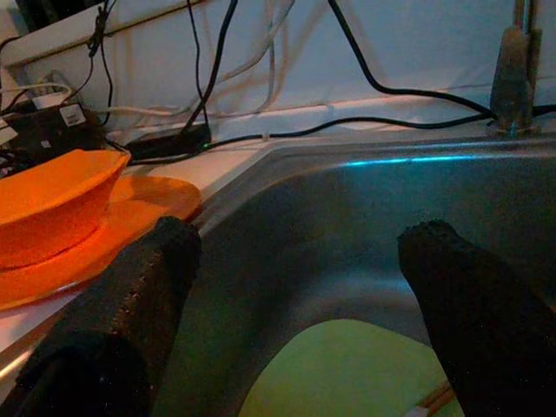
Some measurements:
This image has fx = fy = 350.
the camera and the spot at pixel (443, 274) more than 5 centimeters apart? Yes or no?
Yes.
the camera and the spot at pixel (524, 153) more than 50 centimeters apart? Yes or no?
No.
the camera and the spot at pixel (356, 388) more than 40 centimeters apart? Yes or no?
No.
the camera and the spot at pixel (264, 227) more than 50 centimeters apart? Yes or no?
No.
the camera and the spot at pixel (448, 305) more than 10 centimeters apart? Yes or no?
No.
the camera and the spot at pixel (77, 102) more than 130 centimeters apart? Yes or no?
No.
